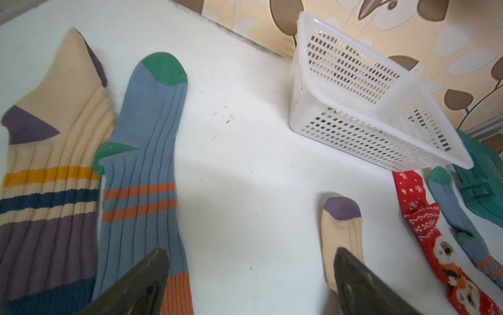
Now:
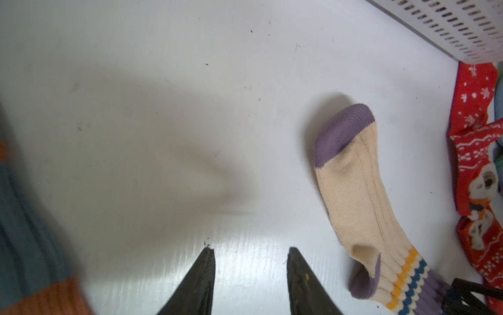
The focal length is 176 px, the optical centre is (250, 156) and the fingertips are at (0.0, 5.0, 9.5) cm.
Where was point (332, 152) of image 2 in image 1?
[334, 215]
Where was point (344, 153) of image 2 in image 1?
[340, 220]
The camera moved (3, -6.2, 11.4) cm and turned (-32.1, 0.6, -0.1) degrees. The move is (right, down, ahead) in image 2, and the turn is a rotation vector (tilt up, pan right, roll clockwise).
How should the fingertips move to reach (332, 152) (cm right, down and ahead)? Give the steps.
In image 1: (334, 215)
Lens distortion: small, but non-square pixels can throw off triangulation
Estimated depth ≈ 15.0 cm
Right of the camera = (x - centre x) * depth / focal length = (332 - 250) * 15.0 / 176 = 7.0 cm
Down from the camera = (y - centre y) * depth / focal length = (152 - 156) * 15.0 / 176 = -0.3 cm
Offset = (right, down, depth) - fingertips = (7.0, -0.3, 15.0) - (0.0, 5.0, 9.5) = (7.0, -5.3, 5.5) cm
Between the fingers? no
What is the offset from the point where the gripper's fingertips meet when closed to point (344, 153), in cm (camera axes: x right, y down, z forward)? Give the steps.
In image 1: (340, 220)
Lens distortion: small, but non-square pixels can throw off triangulation
Estimated depth ≈ 15.4 cm
Right of the camera = (x - centre x) * depth / focal length = (344 - 250) * 15.4 / 176 = 8.2 cm
Down from the camera = (y - centre y) * depth / focal length = (153 - 156) * 15.4 / 176 = -0.3 cm
Offset = (right, down, depth) - fingertips = (8.2, -0.3, 15.4) - (0.0, 5.0, 9.5) = (8.2, -5.3, 5.9) cm
Between the fingers? no
